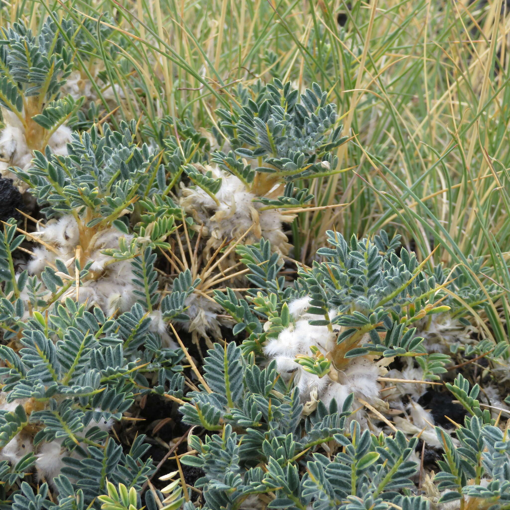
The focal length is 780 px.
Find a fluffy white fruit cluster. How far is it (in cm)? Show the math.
Location: (325, 344)
Endpoints: (281, 331), (384, 406)
Size in pixels = sqrt((384 - 281)^2 + (406 - 331)^2) = 127 px
True size: about 6.3 cm
Distance = focal length * true size / size in pixels = 780 * 6.3 / 127 = 38.7 cm
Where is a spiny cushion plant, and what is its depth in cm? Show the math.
Location: (262, 163)
Endpoints: (206, 247), (319, 87)
Size in pixels = sqrt((319 - 206)^2 + (247 - 87)^2) = 196 px
True size: about 11.0 cm
Distance = focal length * true size / size in pixels = 780 * 11.0 / 196 = 43.8 cm
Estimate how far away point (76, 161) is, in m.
0.403
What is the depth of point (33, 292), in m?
0.394
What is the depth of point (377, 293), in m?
0.359
